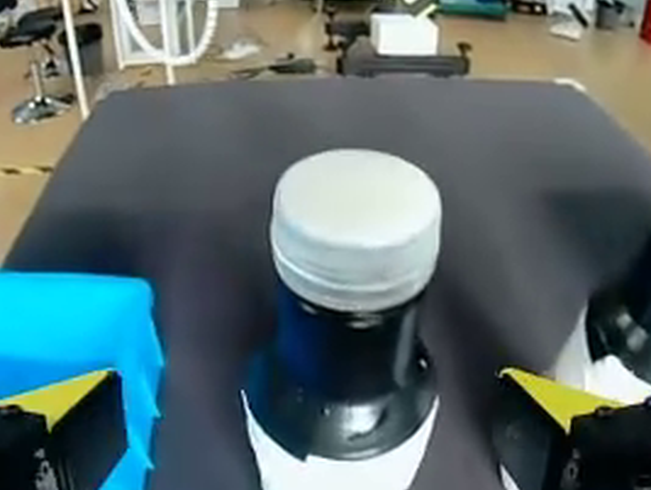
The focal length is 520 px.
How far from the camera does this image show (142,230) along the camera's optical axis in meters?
0.414

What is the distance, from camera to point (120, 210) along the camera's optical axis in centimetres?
43.2

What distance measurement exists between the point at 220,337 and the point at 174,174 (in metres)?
0.211

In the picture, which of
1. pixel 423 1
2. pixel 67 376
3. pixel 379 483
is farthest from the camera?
pixel 423 1

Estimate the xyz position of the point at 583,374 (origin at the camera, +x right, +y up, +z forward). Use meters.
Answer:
(0.100, -0.053, 0.180)

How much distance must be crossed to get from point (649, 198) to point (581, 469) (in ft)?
1.655

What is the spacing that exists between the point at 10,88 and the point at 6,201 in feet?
4.072

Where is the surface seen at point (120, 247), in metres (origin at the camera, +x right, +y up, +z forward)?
(-0.166, -0.004, 0.397)

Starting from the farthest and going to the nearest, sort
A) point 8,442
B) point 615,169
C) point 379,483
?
point 615,169 → point 379,483 → point 8,442

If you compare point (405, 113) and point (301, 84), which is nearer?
point (405, 113)

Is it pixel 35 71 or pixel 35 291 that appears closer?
pixel 35 291

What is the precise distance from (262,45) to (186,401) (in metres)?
3.076

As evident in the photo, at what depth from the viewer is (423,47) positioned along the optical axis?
2.447m

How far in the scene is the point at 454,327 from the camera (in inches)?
13.54

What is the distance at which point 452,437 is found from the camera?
10.92 inches

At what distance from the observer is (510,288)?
1.222ft

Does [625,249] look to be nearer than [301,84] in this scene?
Yes

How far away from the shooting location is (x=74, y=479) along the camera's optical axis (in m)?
0.081

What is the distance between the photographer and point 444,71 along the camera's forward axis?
2.462 meters

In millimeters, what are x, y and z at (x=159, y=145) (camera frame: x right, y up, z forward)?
(-177, 104, 522)

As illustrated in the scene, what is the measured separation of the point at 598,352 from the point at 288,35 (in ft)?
10.937

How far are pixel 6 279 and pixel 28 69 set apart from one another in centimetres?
316.7

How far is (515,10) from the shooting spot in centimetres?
391.0
